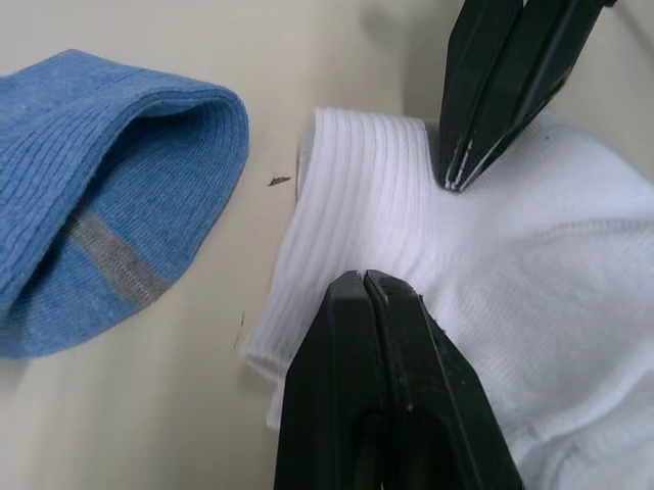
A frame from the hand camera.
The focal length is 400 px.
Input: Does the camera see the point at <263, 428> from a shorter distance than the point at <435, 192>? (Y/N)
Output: Y
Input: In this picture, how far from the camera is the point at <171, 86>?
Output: About 11.0 centimetres.
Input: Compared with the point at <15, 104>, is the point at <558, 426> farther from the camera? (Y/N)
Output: N
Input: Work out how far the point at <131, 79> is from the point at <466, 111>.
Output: Just about 10.1 centimetres.
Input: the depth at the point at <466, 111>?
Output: Approximately 10.8 centimetres.
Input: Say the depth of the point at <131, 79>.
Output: Looks like 12.4 centimetres.
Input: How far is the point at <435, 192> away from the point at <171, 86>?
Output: About 8.0 centimetres apart.
